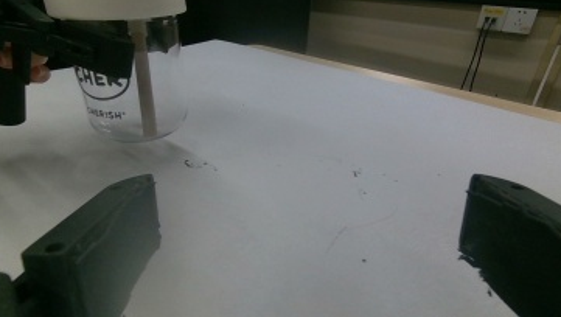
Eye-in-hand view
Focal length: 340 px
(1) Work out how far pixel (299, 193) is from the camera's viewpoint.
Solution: 23.5 cm.
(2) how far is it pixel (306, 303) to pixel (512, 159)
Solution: 22.3 cm.
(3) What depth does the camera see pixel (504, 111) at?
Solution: 36.3 cm.
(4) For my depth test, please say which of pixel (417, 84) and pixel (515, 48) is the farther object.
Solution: Pixel (515, 48).
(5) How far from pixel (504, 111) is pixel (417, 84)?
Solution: 16.2 cm.
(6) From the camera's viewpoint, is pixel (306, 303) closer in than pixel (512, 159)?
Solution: Yes.
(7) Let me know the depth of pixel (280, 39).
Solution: 135.1 cm.
